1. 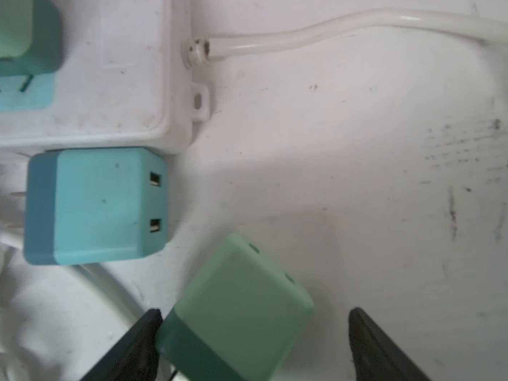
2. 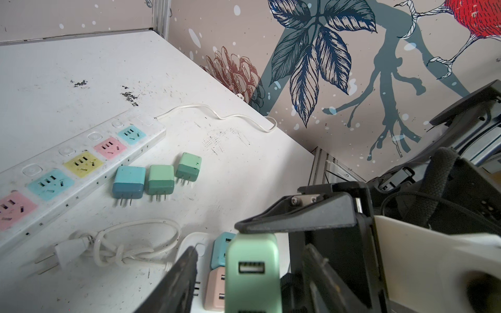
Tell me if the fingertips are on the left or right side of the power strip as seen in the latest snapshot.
right
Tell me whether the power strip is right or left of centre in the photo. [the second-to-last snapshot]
left
